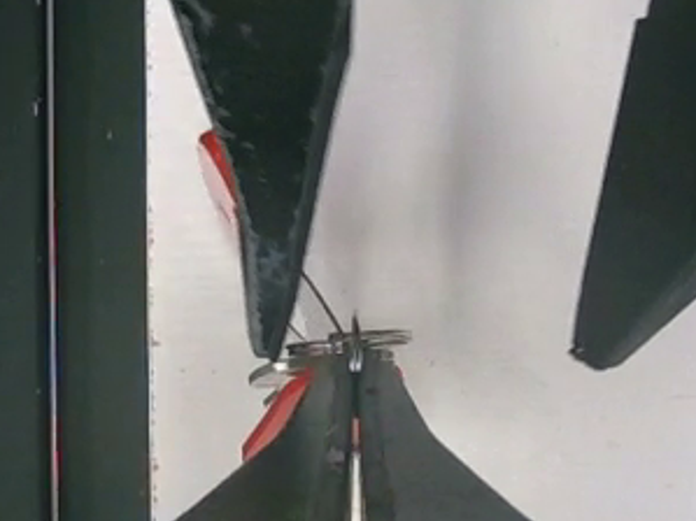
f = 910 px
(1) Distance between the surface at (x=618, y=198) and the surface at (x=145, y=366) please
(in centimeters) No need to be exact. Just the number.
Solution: 21
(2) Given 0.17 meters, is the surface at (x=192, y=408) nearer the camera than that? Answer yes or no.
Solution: no
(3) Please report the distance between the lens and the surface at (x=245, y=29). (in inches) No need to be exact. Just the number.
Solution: 4
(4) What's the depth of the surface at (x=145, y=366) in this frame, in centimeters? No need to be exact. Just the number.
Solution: 33
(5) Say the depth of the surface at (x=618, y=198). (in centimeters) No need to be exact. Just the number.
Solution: 17
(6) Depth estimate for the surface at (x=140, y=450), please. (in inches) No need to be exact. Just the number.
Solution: 13
